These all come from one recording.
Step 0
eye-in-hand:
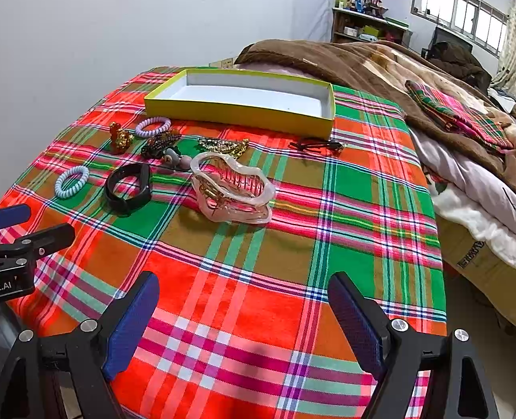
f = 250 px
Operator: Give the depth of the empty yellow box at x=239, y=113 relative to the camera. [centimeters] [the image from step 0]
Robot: 30.3cm.
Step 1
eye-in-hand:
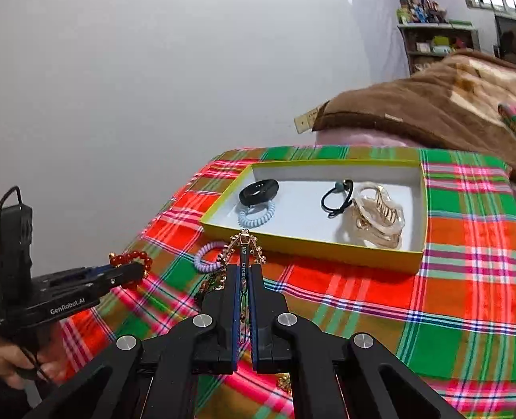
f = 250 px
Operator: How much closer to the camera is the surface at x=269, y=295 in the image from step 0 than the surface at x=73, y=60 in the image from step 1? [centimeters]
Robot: 39.6cm.
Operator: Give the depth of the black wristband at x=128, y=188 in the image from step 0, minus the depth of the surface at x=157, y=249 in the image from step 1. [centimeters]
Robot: -13.0cm.
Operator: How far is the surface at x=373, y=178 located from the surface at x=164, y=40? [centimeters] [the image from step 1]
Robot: 91.1cm.
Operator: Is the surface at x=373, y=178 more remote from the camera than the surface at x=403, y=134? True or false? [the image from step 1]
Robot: False.
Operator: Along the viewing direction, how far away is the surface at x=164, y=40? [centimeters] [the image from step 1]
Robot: 73.7cm.
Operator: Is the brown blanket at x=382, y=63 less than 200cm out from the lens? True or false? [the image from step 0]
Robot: True.
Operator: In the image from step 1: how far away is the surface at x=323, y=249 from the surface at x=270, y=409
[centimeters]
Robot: 15.8cm.
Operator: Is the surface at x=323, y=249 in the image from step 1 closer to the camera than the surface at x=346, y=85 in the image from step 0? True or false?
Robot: True.
